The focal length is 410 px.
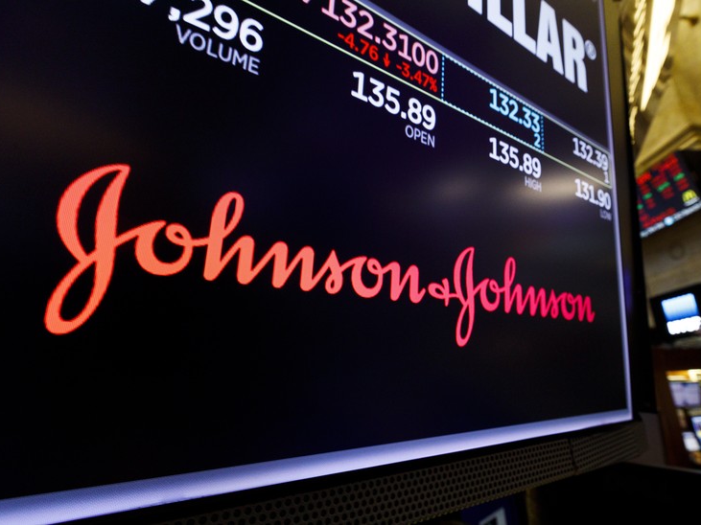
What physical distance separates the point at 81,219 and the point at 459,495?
0.74 m

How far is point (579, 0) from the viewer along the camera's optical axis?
4.73 feet

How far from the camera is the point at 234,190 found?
64 centimetres

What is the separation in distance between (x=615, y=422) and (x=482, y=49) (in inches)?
42.6

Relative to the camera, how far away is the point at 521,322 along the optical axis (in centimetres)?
94

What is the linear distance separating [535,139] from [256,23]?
2.61 ft

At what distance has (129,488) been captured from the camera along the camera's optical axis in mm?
497

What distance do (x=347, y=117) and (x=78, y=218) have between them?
470mm

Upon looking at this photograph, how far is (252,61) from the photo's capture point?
0.70 meters

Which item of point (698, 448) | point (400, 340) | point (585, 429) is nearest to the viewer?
point (400, 340)

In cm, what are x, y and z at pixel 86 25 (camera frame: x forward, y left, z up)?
(58, 35, 32)

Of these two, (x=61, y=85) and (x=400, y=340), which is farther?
(x=400, y=340)

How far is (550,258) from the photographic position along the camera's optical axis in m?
1.05

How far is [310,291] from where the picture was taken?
0.67 metres

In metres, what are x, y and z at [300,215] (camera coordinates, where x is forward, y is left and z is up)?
(0.69, 0.08, 0.08)

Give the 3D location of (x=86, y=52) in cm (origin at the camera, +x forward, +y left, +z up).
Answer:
(57, 35, 28)

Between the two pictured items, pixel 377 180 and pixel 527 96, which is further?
pixel 527 96

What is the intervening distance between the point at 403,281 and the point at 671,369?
3920mm

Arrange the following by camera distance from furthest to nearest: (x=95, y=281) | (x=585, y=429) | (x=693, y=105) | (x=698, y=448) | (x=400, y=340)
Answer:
(x=693, y=105) → (x=698, y=448) → (x=585, y=429) → (x=400, y=340) → (x=95, y=281)

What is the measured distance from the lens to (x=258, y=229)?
65 cm

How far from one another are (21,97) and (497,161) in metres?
0.90

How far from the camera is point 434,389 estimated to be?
2.49 feet

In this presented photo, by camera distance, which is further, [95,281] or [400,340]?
[400,340]
